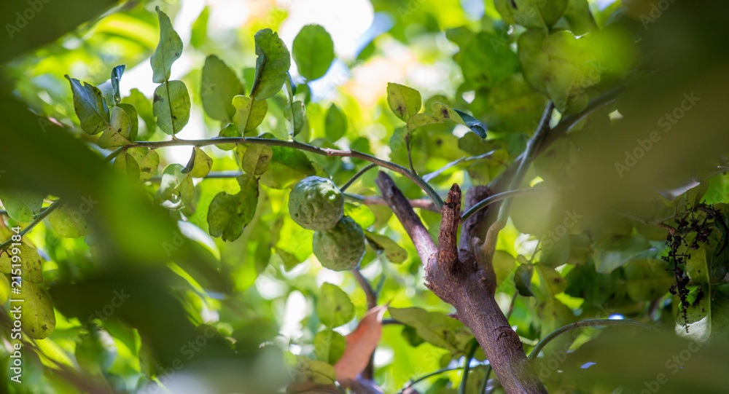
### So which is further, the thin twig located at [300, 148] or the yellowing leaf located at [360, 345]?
the yellowing leaf

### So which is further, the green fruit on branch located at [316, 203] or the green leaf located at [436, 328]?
the green leaf

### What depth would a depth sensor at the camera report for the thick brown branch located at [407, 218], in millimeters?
465 millimetres

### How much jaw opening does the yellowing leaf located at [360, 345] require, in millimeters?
30 millimetres

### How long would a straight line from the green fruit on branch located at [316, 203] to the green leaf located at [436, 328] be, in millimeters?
175 millimetres

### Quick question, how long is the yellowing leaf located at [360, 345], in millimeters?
83 millimetres

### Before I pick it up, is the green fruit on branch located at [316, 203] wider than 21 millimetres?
yes

